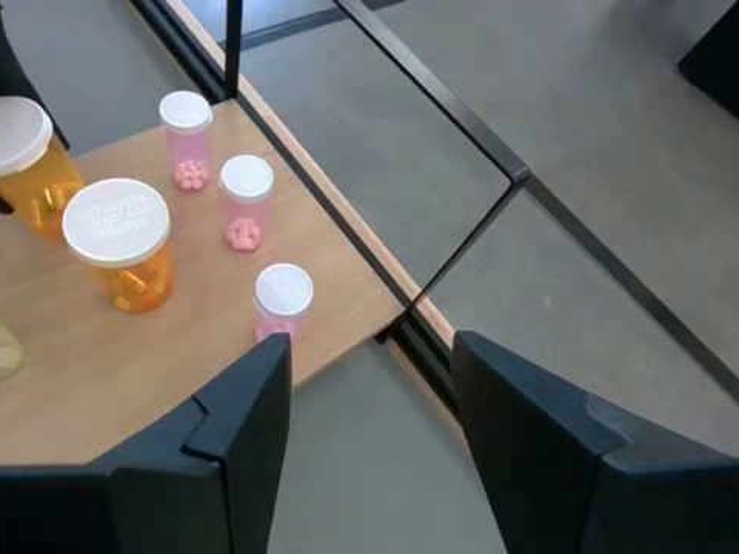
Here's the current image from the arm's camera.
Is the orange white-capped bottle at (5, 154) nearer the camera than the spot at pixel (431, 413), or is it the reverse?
orange white-capped bottle at (5, 154)

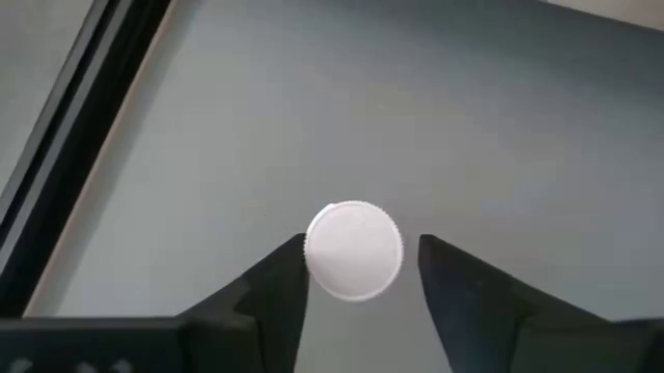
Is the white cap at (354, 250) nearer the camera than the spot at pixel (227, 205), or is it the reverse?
white cap at (354, 250)

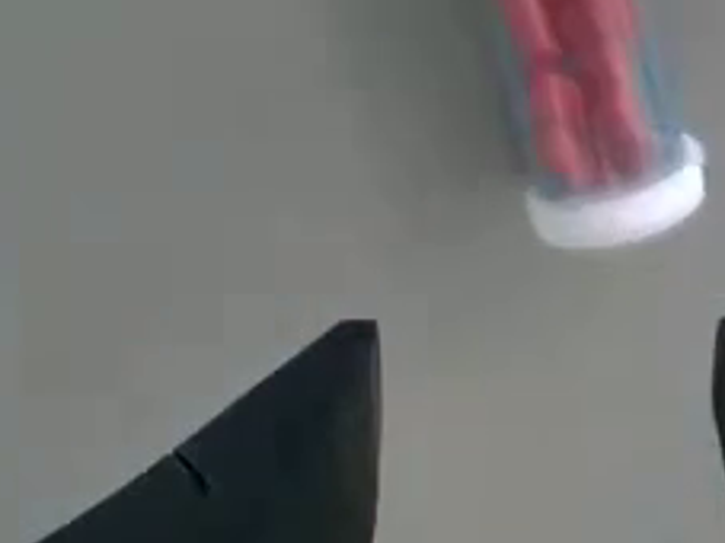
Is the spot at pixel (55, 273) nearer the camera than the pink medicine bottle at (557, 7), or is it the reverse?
pink medicine bottle at (557, 7)

